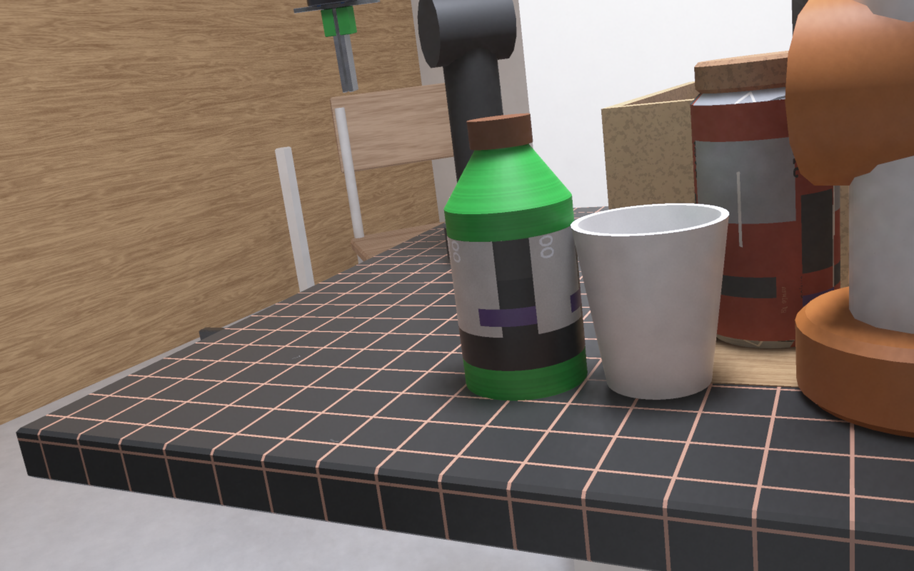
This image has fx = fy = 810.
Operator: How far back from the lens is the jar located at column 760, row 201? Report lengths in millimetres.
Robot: Roughly 384 mm from the viewpoint.
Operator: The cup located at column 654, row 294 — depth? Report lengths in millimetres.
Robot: It's about 345 mm away.
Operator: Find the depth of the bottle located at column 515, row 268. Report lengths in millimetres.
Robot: About 367 mm.
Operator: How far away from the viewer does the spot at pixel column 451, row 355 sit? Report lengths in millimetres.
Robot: Estimated at 458 mm.
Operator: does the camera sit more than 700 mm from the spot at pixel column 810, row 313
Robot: No
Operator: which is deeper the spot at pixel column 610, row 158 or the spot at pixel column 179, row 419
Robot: That would be the spot at pixel column 610, row 158.
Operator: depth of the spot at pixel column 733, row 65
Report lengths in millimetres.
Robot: The spot at pixel column 733, row 65 sits about 377 mm away.
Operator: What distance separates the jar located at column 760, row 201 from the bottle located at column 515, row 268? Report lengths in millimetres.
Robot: ~123 mm
